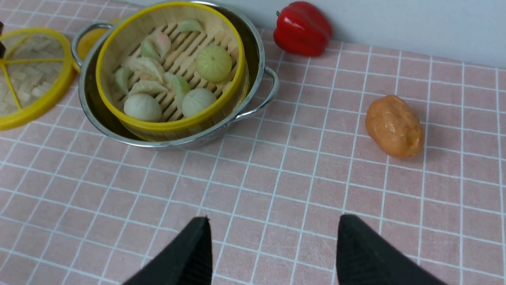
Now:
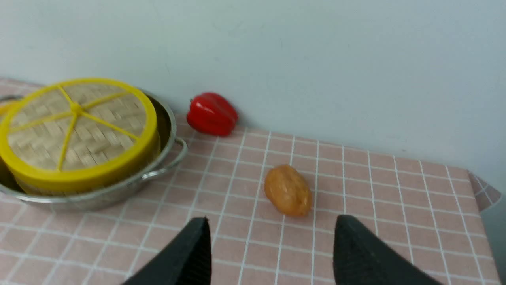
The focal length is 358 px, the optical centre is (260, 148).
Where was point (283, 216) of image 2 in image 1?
[387, 155]
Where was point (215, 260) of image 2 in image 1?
[315, 204]
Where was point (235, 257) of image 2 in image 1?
[335, 201]
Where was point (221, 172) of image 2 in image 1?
[316, 103]
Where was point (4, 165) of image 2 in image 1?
[106, 108]
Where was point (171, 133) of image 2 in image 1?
[260, 63]
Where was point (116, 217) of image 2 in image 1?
[214, 155]
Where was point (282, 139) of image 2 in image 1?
[386, 57]
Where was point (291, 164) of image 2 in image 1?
[396, 90]
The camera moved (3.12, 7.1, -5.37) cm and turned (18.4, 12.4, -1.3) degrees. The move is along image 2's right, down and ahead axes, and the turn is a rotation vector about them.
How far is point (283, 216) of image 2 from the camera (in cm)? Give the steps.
Same point in image 1: (387, 155)
Lens distortion: small
Without the rotation = (387, 155) rotated by (-18.4, -12.4, 1.3) degrees = (308, 274)
Shift in y = 274 - 216 = 58 px
Pixels from centre = 274 - 148 = 126 px
Depth = (focal length · move down - pixels from centre · move ahead) / shift = (358 · 7.1 - 126 · (-5.37)) / 58 = (2541.8 - (-676.62)) / 58 = 3218.42 / 58 = 55.5 cm
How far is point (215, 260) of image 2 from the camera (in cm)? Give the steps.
Same point in image 1: (315, 204)
Lens distortion: small
Without the rotation = (315, 204) rotated by (-18.4, -12.4, 1.3) degrees = (235, 332)
Shift in y = 332 - 260 = 72 px
Pixels from centre = 332 - 148 = 184 px
Depth = (focal length · move down - pixels from centre · move ahead) / shift = (358 · 7.1 - 184 · (-5.37)) / 72 = (2541.8 - (-988.08)) / 72 = 3529.88 / 72 = 49.0 cm
